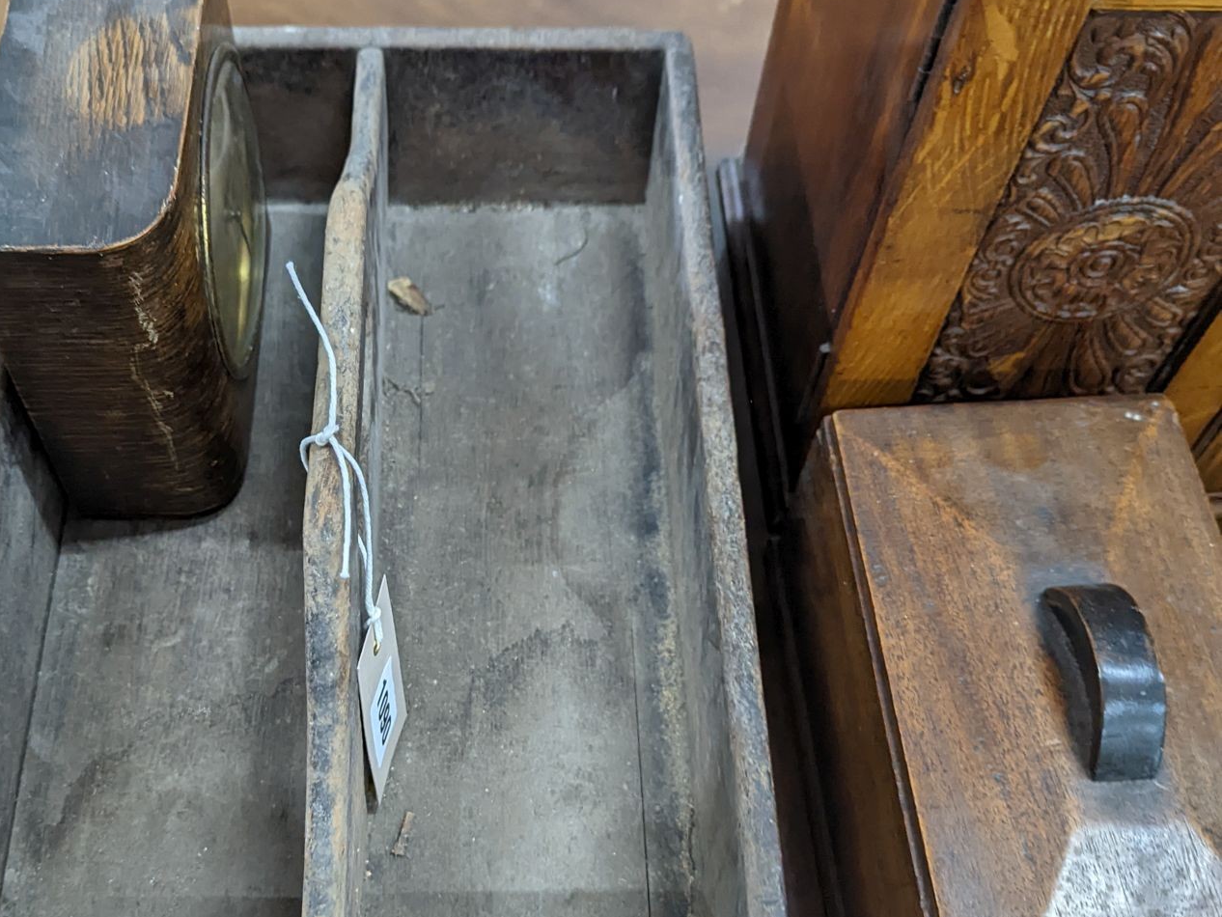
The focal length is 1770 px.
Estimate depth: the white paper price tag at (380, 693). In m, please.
0.544
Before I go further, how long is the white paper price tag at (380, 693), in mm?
67
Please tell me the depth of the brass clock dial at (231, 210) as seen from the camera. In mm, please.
592
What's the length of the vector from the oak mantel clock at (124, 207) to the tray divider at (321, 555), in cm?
11.5
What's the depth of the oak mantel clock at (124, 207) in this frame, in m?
0.511
